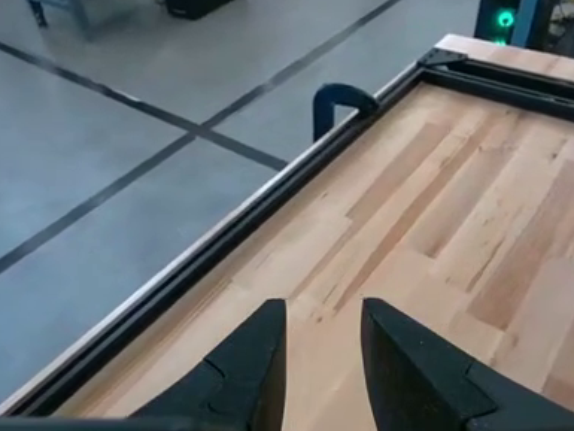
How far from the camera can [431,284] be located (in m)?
0.480

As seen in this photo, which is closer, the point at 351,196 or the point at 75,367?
the point at 75,367

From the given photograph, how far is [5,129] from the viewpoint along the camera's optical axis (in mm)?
2599

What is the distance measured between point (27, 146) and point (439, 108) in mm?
2324

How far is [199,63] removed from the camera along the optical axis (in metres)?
2.999

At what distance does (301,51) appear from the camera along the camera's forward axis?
3009mm

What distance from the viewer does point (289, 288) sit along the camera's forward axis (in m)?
0.491

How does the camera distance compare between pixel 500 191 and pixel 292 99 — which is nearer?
pixel 500 191

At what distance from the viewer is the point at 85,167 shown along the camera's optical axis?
7.435ft

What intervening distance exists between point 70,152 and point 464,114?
212.6cm

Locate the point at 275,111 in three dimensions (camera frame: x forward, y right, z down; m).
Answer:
(2.492, -0.062, -0.530)

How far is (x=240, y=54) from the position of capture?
9.988 feet

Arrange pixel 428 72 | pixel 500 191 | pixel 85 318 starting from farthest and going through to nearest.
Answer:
pixel 85 318 → pixel 428 72 → pixel 500 191

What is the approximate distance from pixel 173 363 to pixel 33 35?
153.31 inches

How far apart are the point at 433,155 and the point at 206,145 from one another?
1784 mm

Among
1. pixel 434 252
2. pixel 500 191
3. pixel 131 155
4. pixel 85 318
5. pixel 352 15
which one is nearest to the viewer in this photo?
pixel 434 252

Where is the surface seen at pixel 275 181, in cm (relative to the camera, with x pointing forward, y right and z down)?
(60.2, -1.5, -4.2)

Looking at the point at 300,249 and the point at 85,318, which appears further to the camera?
the point at 85,318

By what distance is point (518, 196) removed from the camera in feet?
1.855

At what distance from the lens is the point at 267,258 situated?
524 millimetres

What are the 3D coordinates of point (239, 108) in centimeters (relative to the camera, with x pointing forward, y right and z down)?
(255.1, -25.0, -55.8)

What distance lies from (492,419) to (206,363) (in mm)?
40

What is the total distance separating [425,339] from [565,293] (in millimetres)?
452
